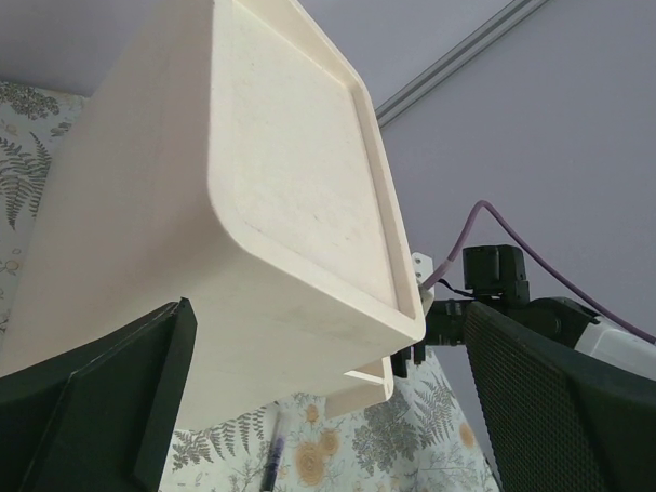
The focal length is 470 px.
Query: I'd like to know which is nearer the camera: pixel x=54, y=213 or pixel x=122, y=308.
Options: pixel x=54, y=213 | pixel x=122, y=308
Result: pixel x=122, y=308
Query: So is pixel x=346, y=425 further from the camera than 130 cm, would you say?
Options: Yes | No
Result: No
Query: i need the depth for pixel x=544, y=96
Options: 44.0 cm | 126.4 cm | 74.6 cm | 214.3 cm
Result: 74.6 cm
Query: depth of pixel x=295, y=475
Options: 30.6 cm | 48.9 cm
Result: 48.9 cm
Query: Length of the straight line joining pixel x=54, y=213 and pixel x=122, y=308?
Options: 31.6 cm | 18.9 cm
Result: 18.9 cm
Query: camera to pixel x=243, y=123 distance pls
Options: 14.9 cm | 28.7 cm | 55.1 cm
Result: 28.7 cm
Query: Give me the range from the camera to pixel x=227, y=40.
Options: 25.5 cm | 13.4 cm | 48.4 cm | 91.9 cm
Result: 25.5 cm
